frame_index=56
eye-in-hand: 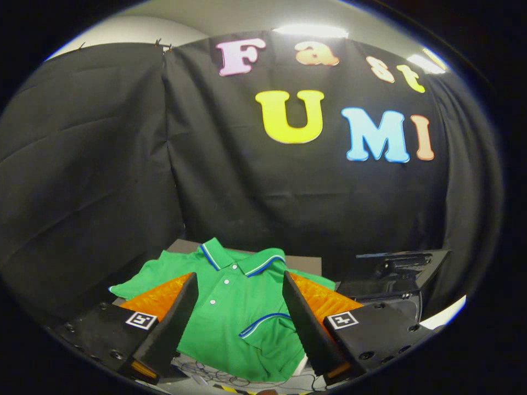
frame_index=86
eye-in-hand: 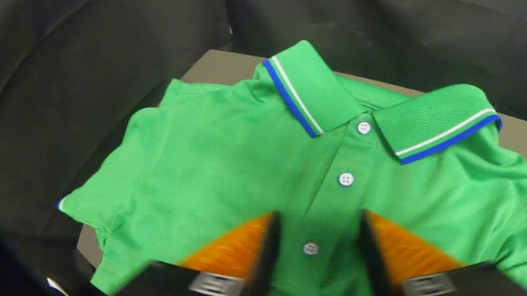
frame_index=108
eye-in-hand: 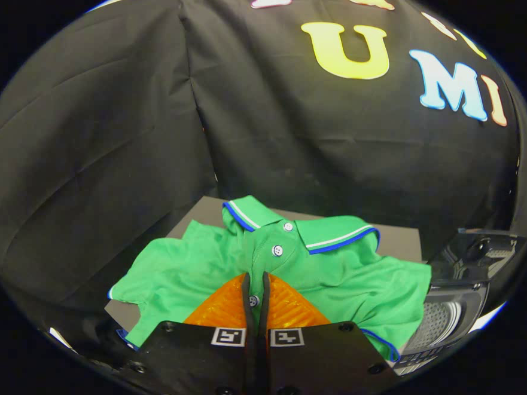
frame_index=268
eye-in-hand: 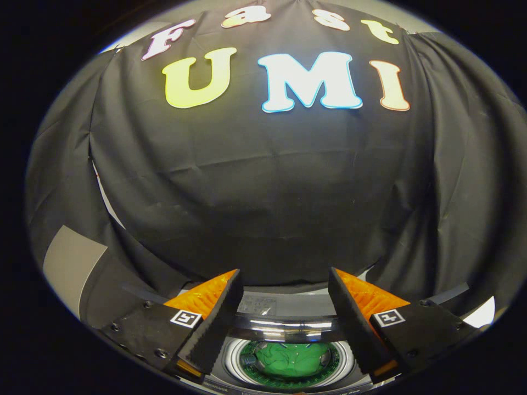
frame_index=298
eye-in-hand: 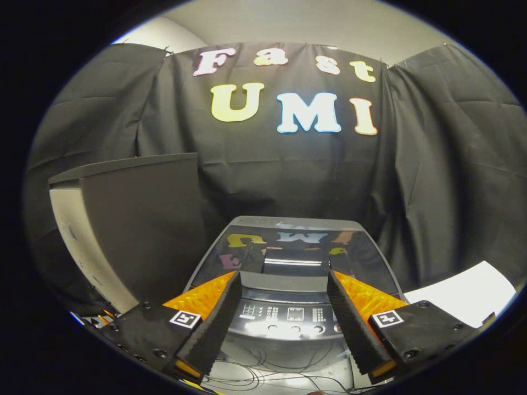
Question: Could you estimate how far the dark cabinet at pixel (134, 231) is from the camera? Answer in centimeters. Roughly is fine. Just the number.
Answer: 23

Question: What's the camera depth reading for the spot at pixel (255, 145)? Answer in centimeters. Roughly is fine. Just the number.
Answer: 94

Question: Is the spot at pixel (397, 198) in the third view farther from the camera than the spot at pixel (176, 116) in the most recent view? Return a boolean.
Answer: False

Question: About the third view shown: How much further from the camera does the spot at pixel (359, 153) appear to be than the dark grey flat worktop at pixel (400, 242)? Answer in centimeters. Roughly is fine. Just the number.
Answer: 44

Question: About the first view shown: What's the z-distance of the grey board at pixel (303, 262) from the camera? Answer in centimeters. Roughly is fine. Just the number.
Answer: 37

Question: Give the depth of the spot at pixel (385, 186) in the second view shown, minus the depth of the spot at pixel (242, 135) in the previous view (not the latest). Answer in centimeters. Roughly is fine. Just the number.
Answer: -46

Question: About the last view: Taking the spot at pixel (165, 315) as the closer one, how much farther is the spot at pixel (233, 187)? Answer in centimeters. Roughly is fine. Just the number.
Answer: 89

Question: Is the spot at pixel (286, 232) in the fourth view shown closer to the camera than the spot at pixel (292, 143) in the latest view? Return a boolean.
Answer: True

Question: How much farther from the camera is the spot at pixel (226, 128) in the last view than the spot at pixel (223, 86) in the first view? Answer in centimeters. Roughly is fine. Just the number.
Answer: 22

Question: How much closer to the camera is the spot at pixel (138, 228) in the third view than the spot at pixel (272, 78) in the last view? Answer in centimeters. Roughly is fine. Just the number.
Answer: 26

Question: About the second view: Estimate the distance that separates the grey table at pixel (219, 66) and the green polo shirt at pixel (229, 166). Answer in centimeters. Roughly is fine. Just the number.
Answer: 17

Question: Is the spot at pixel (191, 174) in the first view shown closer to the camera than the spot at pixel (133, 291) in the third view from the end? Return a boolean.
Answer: False

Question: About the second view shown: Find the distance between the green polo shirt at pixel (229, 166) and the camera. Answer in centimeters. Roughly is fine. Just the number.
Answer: 19

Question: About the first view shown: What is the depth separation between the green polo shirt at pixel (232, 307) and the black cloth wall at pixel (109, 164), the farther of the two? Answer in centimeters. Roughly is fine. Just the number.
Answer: 29

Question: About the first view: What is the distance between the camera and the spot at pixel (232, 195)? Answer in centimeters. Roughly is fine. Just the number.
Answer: 90

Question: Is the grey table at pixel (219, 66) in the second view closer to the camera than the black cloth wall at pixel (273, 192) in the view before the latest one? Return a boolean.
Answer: True

